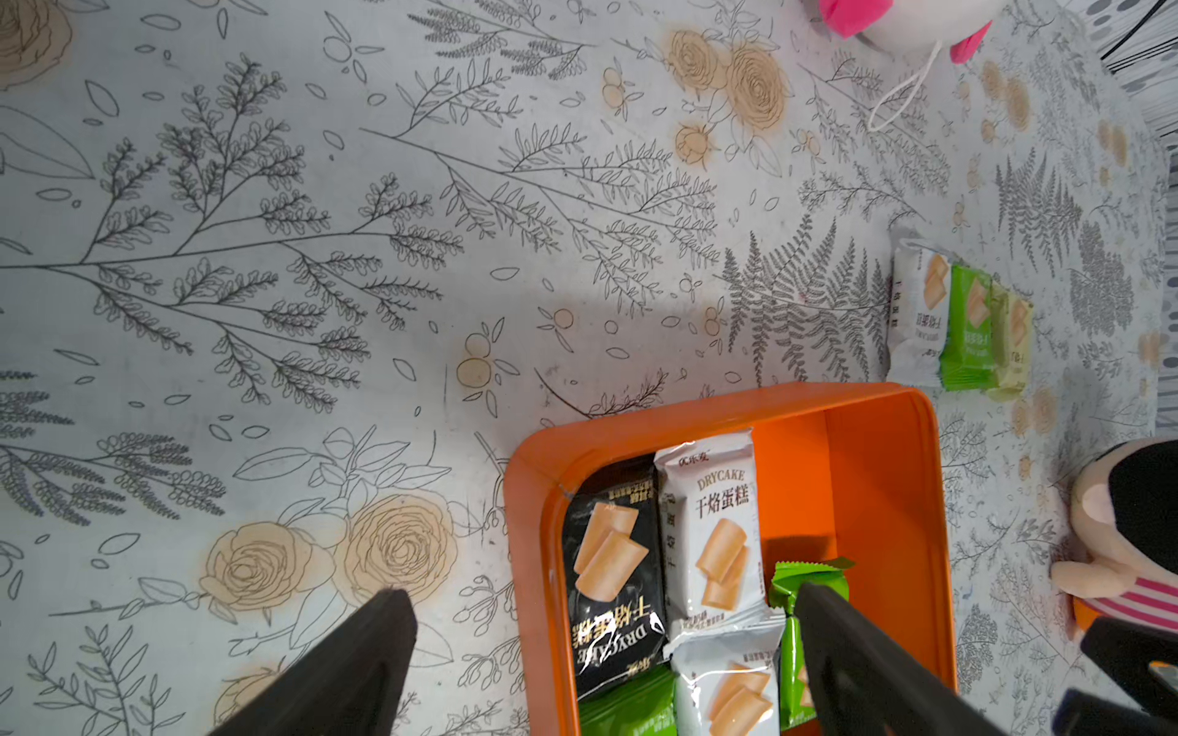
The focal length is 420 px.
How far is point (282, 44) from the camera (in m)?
0.135
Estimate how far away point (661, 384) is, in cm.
19.5
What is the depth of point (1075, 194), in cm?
38.1
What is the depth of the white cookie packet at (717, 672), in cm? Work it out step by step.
Real size ≈ 4.2 cm
Opposite edges: (675, 672), (775, 672)
Apparent size = 775 - 675 = 100 px
Depth = focal length × real size / apparent size = 420 × 4.2 / 100 = 17.6 cm
